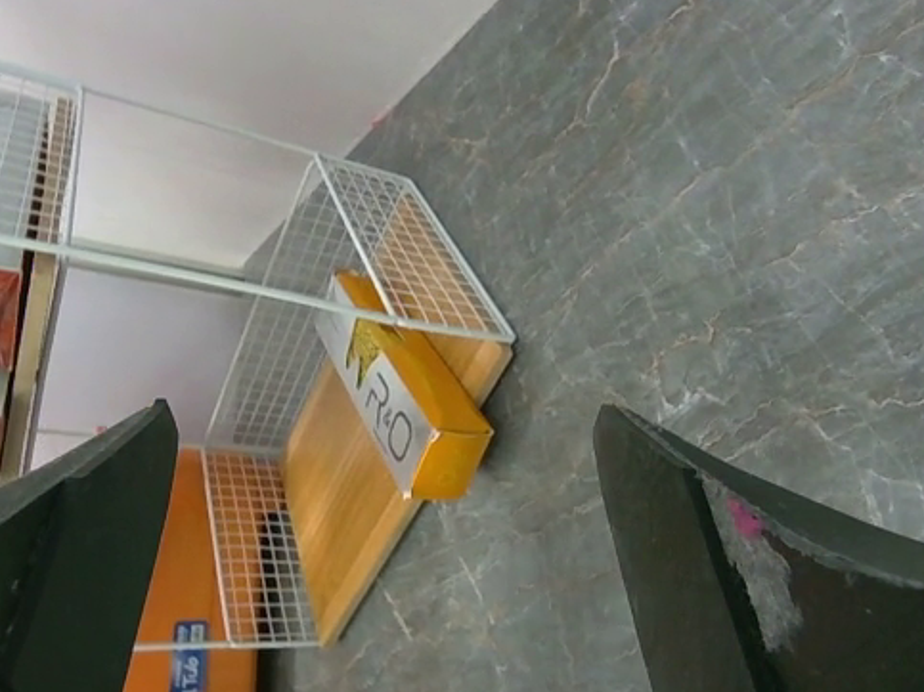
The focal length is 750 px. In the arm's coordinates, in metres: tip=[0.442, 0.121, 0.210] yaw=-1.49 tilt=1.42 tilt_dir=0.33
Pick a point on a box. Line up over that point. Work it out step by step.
Box: at (429, 432)
Going straight down, the gripper lands at: (905, 503)
Offset right in the picture ≈ -0.197 m
Offset up in the picture ≈ 0.064 m
Picture right, in the arm's axes = (cos(yaw), sin(yaw)) = (cos(-1.49), sin(-1.49)) = (0.081, -0.997)
Picture up, in the arm's axes = (-sin(yaw), cos(yaw)) = (0.997, 0.081)
Move = offset right × picture right + offset up × picture up = -0.197 × (0.081, -0.997) + 0.064 × (0.997, 0.081) = (0.048, 0.202) m
New position = tip + move = (0.442, 0.121) + (0.048, 0.202) = (0.490, 0.323) m
Length of the move = √(0.048² + 0.202²) = 0.208 m
Lined up to begin with (within 0.02 m)? 0.208 ≥ 0.02, so no
